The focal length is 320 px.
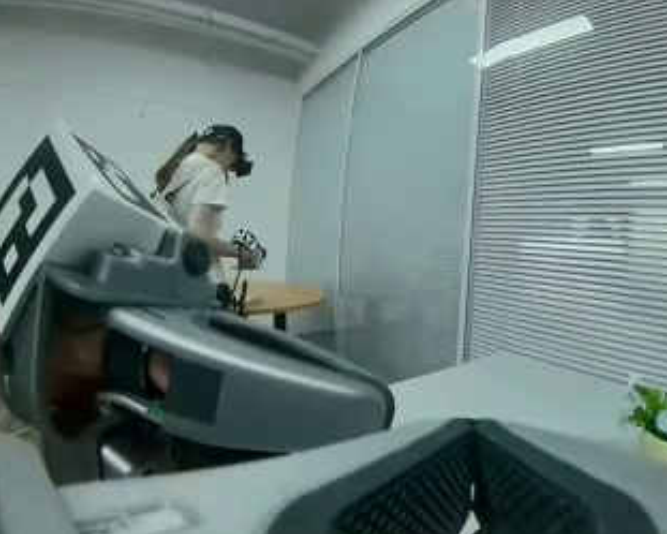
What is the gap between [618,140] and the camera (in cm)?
61.5

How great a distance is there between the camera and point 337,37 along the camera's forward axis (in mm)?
2479

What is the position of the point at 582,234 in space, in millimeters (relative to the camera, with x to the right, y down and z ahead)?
(696, -94, 736)

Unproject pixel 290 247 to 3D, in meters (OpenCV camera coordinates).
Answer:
(-0.395, -0.174, 3.152)

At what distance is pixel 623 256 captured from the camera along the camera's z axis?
2.036 ft

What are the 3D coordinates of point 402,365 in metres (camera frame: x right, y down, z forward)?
(0.319, 0.498, 1.589)

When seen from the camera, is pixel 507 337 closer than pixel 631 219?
No

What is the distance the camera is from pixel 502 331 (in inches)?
39.69

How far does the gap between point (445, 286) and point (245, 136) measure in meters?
2.541

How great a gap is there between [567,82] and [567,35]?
19.1 cm

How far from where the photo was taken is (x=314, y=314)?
262.7 centimetres

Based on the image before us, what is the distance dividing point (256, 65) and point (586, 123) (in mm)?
3162

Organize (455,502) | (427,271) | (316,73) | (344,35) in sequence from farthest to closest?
(316,73) > (344,35) > (427,271) > (455,502)

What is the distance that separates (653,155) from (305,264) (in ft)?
8.160

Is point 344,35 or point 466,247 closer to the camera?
point 466,247

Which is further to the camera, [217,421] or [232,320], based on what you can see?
[232,320]

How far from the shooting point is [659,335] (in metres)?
0.523

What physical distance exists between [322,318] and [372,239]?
0.868m

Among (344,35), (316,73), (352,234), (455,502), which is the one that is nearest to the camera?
(455,502)

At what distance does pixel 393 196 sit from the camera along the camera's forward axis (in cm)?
165.8

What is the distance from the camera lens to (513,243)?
0.970 meters

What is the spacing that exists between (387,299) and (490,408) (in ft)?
3.590

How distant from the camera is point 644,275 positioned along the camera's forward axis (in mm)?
566
